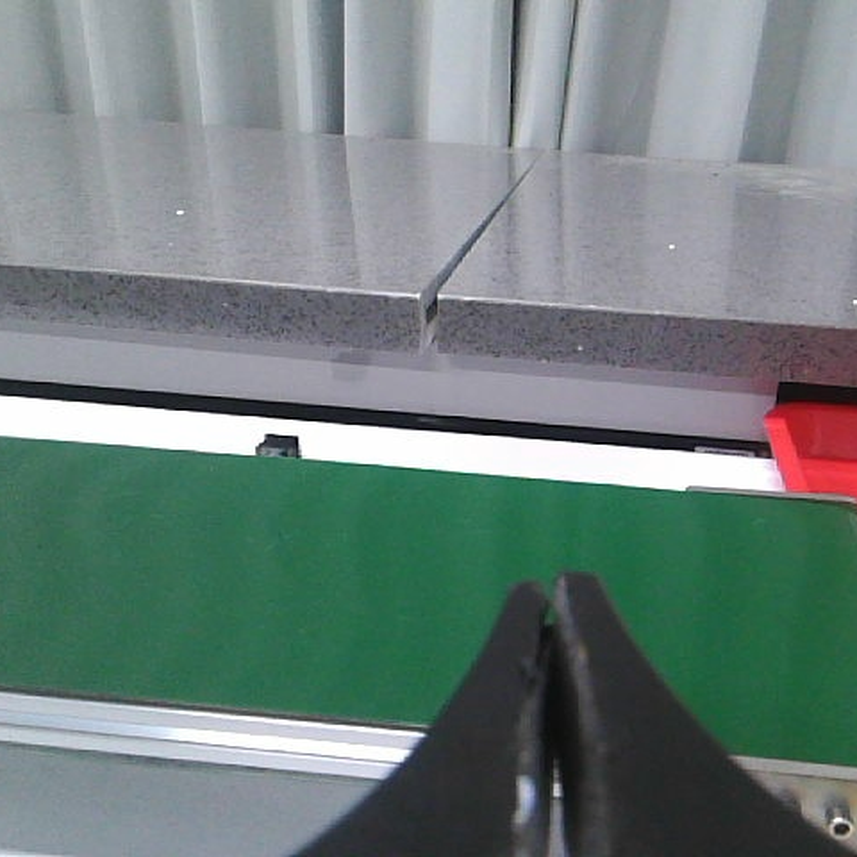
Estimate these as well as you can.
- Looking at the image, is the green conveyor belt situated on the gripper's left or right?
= left
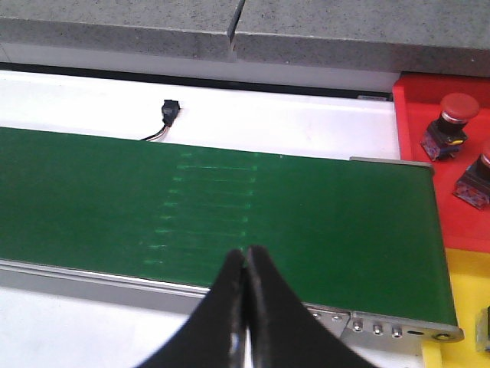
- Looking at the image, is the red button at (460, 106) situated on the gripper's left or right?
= right
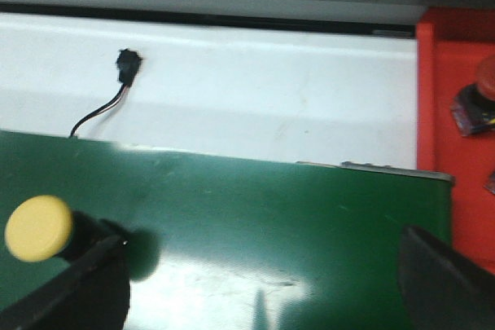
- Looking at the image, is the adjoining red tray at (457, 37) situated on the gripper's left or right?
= right
